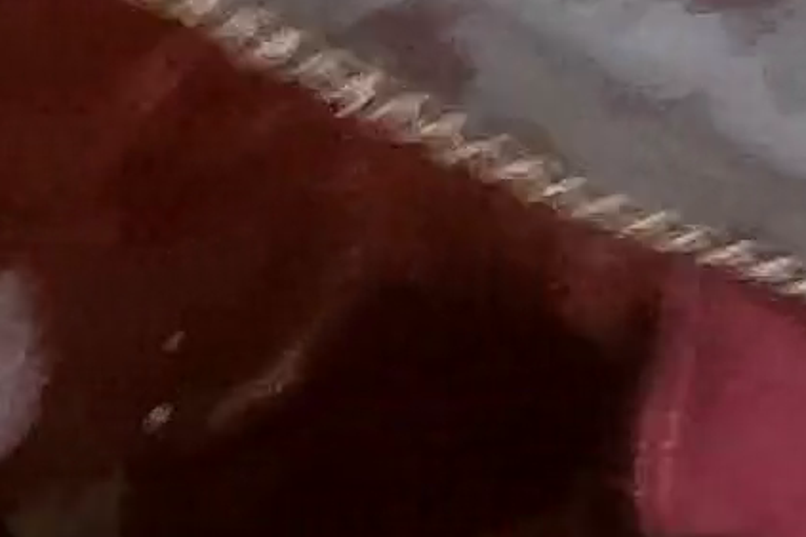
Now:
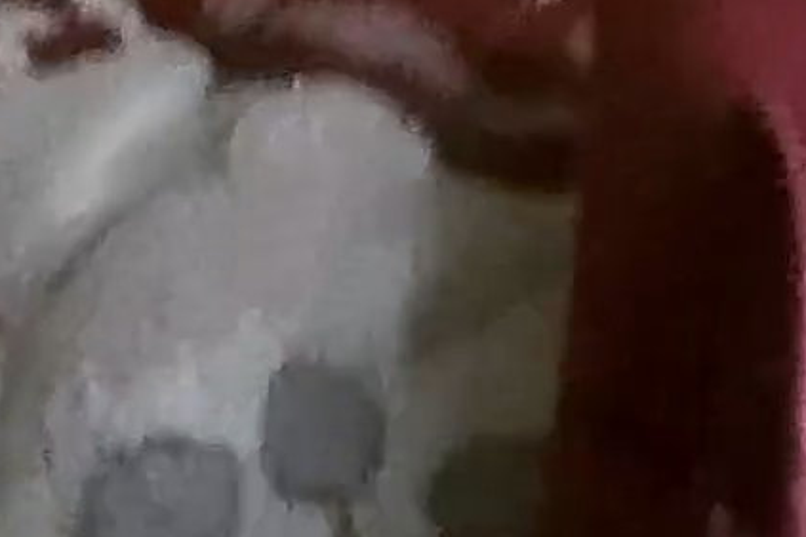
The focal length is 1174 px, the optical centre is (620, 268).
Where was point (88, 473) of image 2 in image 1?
out of view
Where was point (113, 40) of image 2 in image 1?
out of view
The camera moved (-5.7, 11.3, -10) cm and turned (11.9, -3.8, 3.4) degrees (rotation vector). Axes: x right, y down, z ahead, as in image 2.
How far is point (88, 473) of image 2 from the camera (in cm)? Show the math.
Same point in image 1: out of view, so can't triangulate
Depth by eye ≈ 13.5 cm
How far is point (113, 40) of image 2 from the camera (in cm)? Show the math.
Same point in image 1: out of view, so can't triangulate
Depth by eye ≈ 21.4 cm
